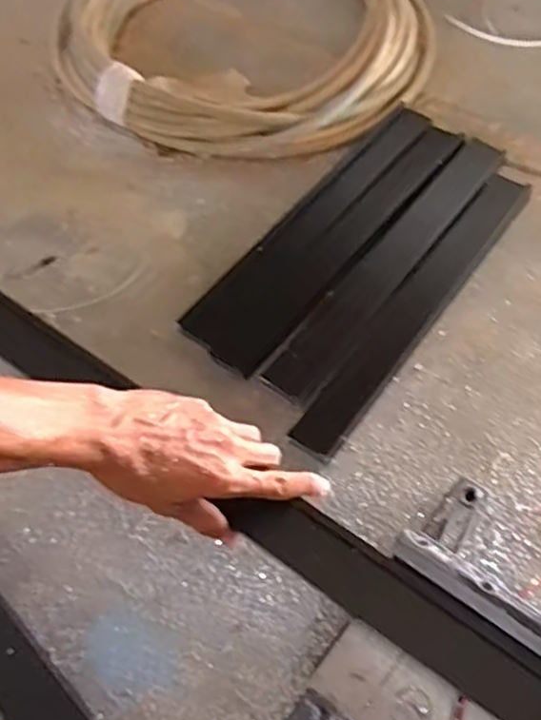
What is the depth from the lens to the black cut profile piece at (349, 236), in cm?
74.4
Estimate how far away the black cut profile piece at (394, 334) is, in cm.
70.7
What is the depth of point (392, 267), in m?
0.723
